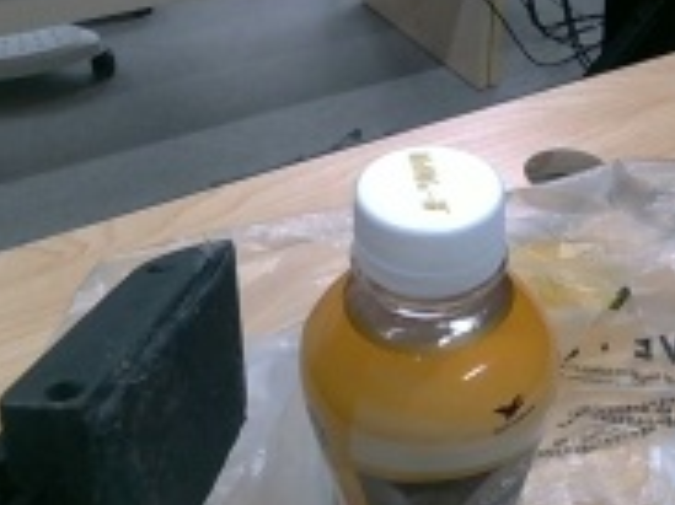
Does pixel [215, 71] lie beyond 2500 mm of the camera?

Nope.

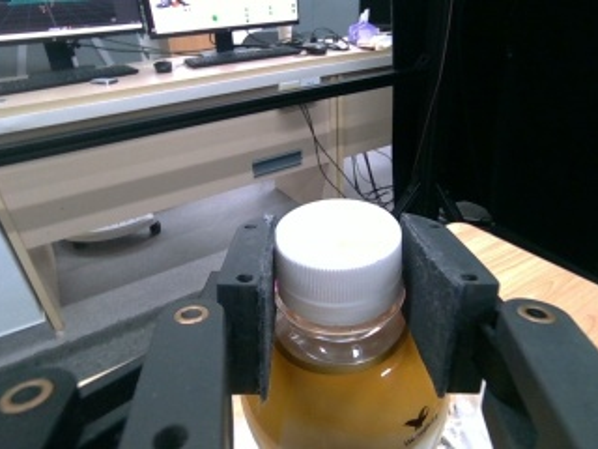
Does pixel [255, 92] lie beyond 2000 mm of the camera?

Nope.

